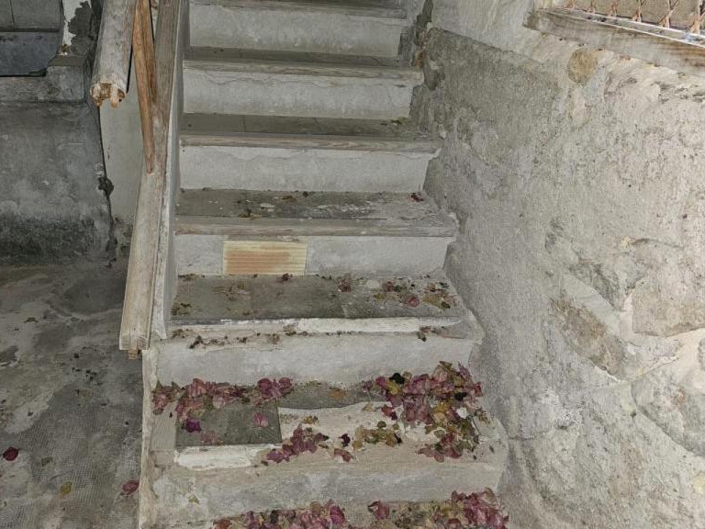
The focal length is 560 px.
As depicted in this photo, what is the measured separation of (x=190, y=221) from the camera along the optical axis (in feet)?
6.74

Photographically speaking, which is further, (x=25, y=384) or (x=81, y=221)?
(x=81, y=221)

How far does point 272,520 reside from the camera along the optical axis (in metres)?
1.89

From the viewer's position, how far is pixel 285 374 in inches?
82.2

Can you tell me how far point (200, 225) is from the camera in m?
2.05

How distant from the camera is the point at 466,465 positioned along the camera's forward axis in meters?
1.92

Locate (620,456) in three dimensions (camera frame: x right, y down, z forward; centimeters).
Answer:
(66, 48, 146)

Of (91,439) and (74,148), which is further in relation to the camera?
(74,148)

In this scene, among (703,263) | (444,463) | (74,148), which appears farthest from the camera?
(74,148)

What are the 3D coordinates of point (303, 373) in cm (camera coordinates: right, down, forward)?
(-19, 41, 210)

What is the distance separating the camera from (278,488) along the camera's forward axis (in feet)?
6.08

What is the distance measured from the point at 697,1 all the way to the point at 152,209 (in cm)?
157

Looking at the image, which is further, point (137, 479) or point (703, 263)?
point (137, 479)

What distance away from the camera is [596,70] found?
1.53 metres

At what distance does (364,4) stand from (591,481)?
8.48 ft

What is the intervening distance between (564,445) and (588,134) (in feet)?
2.88

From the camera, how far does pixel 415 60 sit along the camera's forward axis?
2.72 meters

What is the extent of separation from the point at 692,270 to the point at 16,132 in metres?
3.05

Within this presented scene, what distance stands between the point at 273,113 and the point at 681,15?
1.62 m

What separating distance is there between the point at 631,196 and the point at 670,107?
0.22m

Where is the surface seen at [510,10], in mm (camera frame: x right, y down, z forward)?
(531, -857, 1949)

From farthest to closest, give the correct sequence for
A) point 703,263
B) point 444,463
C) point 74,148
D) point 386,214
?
point 74,148, point 386,214, point 444,463, point 703,263

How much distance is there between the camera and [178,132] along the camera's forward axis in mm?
2217
